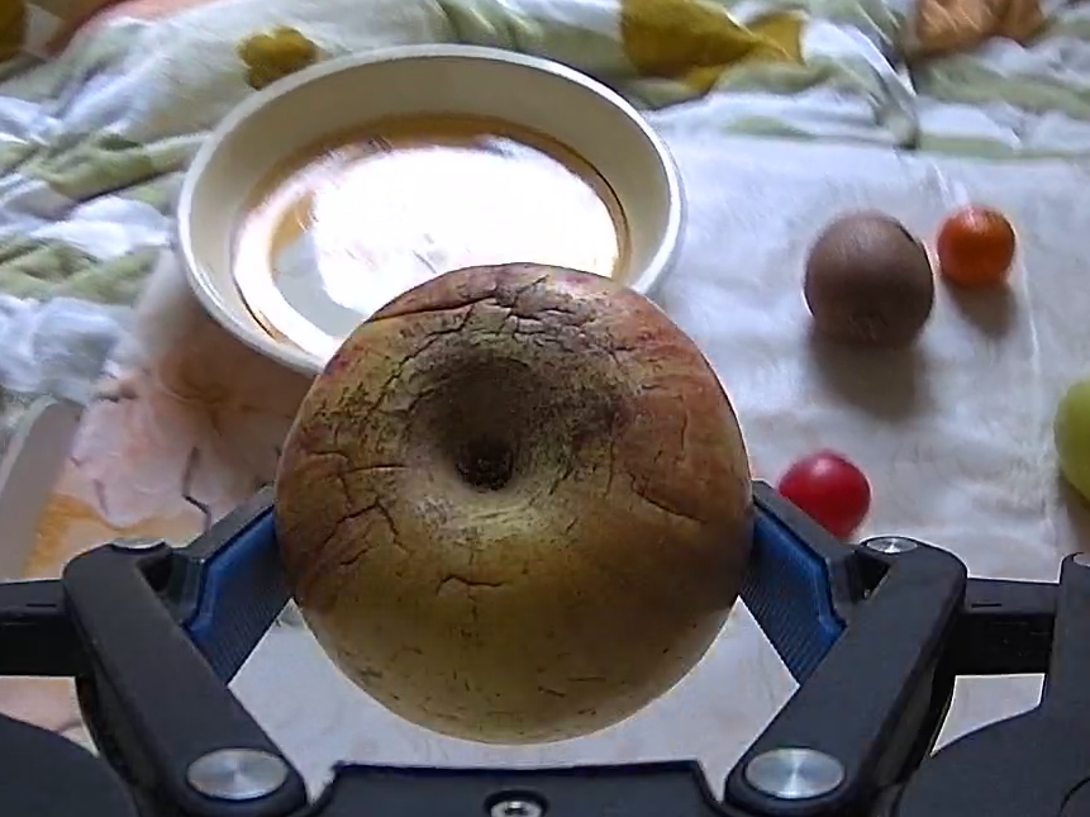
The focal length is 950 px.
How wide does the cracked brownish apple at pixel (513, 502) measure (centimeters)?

Measured across, the cracked brownish apple at pixel (513, 502) comes to 6.0 centimeters.

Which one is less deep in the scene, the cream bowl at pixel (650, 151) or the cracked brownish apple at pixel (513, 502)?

In the depth comparison of the cream bowl at pixel (650, 151) and the cracked brownish apple at pixel (513, 502), the closer one is the cracked brownish apple.

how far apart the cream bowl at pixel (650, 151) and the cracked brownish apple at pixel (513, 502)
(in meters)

As the crow flies, the cream bowl at pixel (650, 151) to the cracked brownish apple at pixel (513, 502) is 0.285 meters.

